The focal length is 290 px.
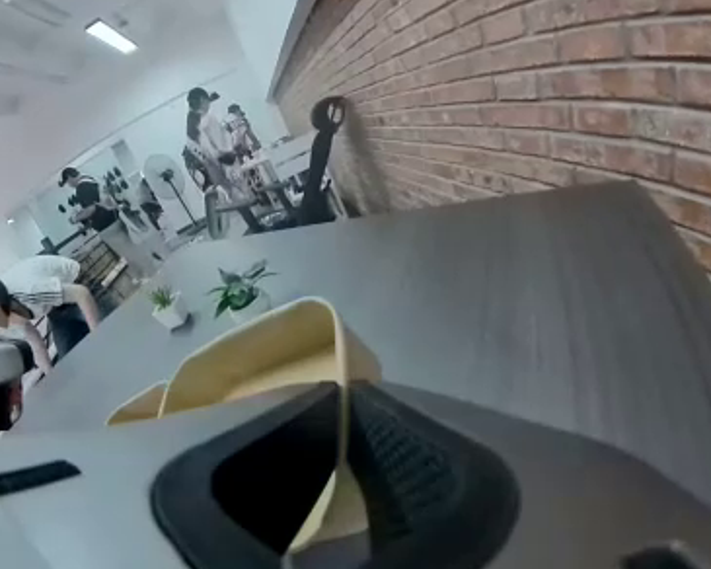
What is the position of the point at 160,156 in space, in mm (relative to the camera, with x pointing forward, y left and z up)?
(3956, 3225, 2014)

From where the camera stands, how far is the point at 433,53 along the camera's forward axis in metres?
0.607

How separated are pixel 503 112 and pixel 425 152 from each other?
43.0cm

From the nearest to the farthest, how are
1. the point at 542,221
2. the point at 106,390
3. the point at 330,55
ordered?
the point at 542,221 → the point at 106,390 → the point at 330,55

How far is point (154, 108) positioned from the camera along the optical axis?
3.579m

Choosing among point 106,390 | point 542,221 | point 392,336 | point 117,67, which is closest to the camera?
point 392,336

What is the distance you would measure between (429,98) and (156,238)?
4.972m

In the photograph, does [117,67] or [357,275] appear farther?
[117,67]

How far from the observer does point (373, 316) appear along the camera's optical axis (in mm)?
361

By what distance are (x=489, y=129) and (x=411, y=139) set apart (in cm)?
42.6

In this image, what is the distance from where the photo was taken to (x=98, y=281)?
366.7 cm

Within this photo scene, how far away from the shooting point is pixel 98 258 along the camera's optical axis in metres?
3.688

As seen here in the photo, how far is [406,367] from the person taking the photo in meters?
0.286

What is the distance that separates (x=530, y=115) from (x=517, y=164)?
0.131 meters

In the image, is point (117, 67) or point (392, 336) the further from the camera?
point (117, 67)

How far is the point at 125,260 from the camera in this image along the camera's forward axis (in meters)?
3.821

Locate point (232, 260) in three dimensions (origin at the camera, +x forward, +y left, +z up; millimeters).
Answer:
(693, 305, 56)

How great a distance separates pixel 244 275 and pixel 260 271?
2.6cm

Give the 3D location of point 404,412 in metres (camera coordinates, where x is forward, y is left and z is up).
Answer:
(0.092, -0.016, -0.041)

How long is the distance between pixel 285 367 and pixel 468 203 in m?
0.434

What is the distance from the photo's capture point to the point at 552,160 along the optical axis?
495 millimetres

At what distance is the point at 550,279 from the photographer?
11.52 inches
